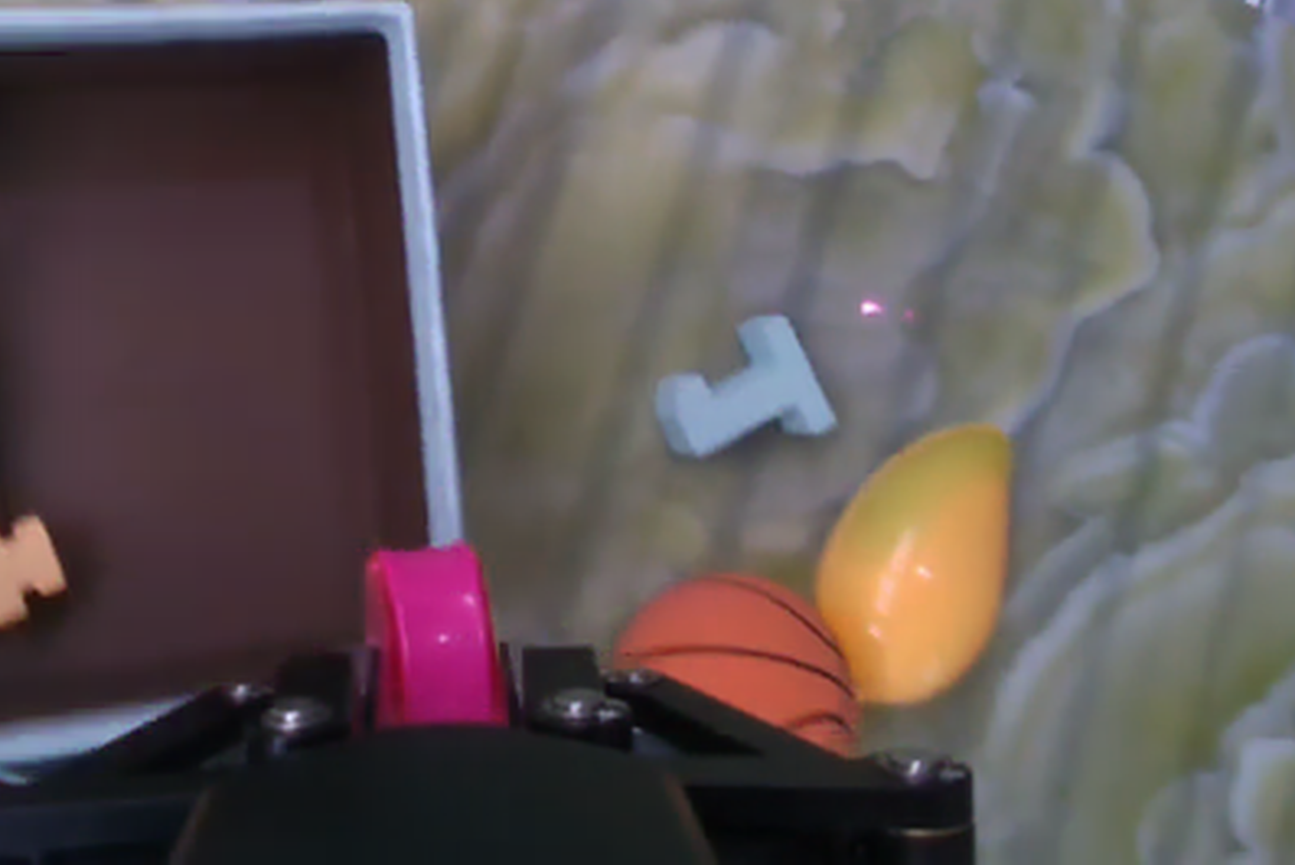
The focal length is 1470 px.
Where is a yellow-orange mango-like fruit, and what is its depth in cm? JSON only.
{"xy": [918, 550], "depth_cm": 38.0}
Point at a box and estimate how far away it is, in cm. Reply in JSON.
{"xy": [148, 164], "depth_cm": 36.5}
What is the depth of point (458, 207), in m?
0.387
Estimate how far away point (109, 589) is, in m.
0.354
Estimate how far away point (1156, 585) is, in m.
0.433
